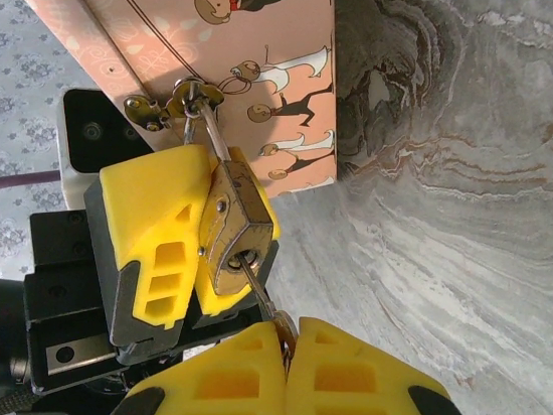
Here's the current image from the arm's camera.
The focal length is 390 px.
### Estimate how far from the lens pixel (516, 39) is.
101 millimetres

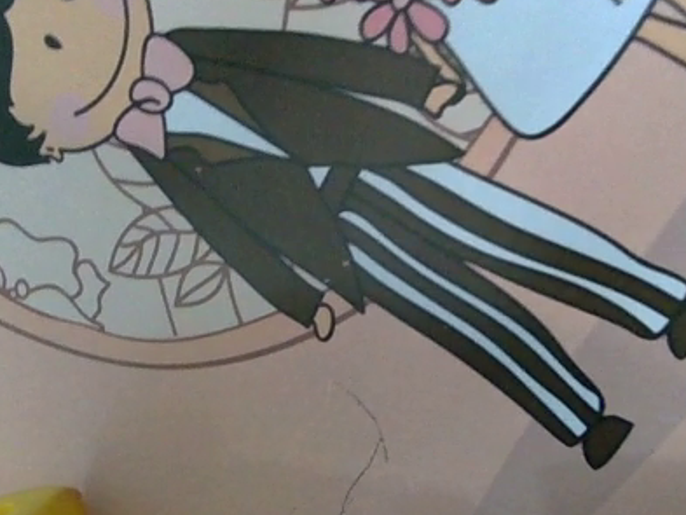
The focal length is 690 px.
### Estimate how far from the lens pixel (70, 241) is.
86 millimetres

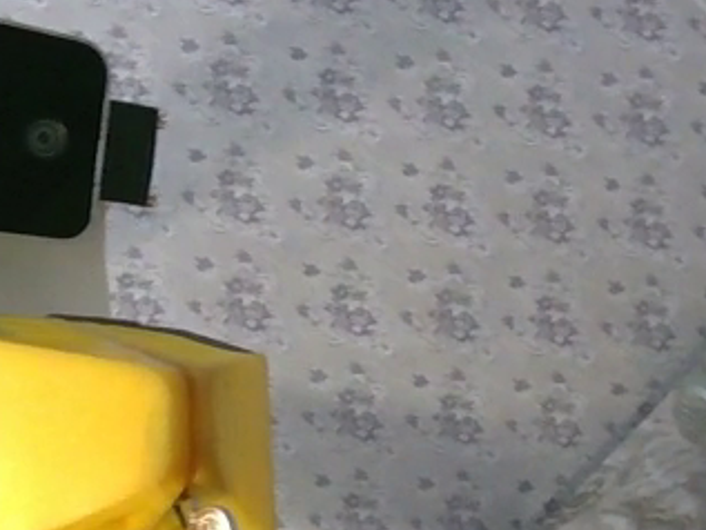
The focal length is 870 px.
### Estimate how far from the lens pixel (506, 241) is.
719 millimetres

